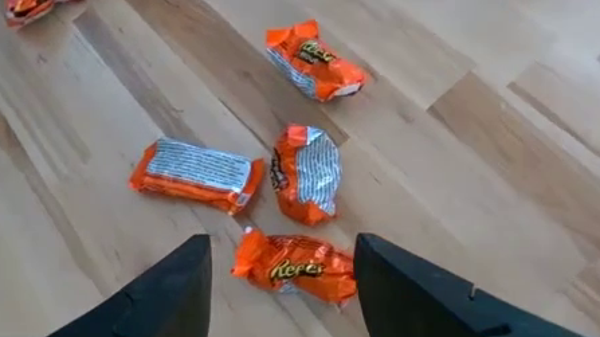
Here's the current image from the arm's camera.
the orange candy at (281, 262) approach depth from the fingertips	11.2 cm
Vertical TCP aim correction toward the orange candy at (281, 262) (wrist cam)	down
